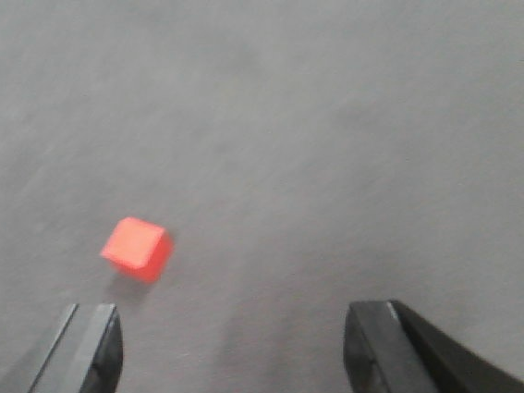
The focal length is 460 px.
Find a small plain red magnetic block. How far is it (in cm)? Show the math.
Location: (139, 247)
Opposite edges: (111, 235), (166, 261)
Size in pixels = sqrt((166 - 111)^2 + (261 - 235)^2) = 61 px
Real size: about 5.0 cm
Depth = focal length * real size / size in pixels = 460 * 5.0 / 61 = 37.7 cm
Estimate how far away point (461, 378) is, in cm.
8.1
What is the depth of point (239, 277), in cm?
36.5
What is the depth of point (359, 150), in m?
0.412
